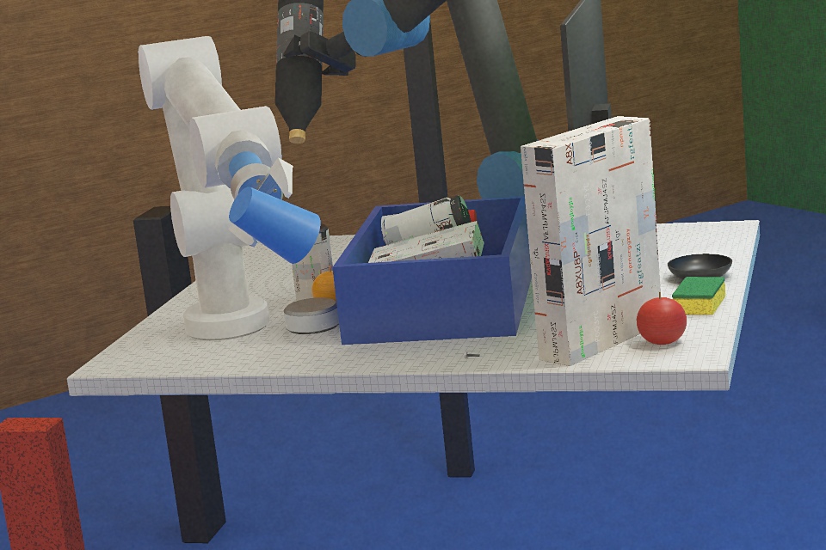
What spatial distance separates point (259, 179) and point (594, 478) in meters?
2.058

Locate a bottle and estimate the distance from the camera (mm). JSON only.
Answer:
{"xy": [298, 68], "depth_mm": 3026}

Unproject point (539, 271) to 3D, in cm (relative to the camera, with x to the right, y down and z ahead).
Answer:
(17.2, -0.4, 218.1)

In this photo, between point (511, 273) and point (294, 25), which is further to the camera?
point (294, 25)

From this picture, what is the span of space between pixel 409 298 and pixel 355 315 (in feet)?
0.278

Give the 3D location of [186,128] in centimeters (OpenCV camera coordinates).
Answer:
(-34.8, -22.5, 246.9)

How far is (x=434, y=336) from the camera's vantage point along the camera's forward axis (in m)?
2.360

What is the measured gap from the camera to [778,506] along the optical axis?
372.2 cm

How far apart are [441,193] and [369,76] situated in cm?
170.4

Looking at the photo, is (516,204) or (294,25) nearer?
(516,204)

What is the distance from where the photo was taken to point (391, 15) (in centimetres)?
285.1

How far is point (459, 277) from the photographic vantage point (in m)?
2.329

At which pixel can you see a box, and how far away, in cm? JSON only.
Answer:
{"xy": [590, 235], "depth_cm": 218.4}

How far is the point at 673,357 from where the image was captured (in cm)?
218.1

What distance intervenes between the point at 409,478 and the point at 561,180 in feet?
6.877

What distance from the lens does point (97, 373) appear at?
7.786 ft

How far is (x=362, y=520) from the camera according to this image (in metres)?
3.887

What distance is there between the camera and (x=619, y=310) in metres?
2.250

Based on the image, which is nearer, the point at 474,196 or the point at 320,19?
the point at 320,19
